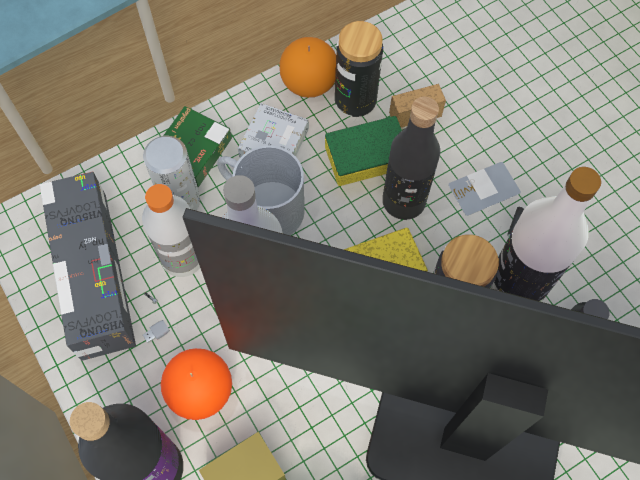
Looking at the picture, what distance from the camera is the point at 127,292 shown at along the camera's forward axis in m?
1.064

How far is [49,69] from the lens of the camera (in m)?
2.297

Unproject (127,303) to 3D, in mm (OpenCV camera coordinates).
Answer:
(-247, 82, 1055)

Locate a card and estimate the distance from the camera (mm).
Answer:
(484, 188), 1125 mm

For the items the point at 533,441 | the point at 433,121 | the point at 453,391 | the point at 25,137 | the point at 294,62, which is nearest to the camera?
the point at 453,391

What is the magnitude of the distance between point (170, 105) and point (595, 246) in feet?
4.745

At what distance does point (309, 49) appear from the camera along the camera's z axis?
1116 millimetres

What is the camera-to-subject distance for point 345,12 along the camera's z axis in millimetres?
2381

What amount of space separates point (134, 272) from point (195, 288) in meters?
0.084

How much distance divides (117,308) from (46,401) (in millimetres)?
1075

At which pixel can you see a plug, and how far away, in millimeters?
(156, 331), 1035 millimeters

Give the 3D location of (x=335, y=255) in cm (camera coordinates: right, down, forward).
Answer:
(1.1, 1.1, 59.6)

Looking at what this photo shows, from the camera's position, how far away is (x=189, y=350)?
97.3cm

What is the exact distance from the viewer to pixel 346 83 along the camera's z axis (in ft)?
3.591

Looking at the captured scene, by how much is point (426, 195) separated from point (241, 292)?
402 millimetres

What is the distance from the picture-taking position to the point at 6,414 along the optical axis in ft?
4.813

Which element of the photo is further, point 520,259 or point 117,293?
point 117,293

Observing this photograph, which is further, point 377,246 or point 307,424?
point 377,246

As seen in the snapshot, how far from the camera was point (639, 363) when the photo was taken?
617 millimetres
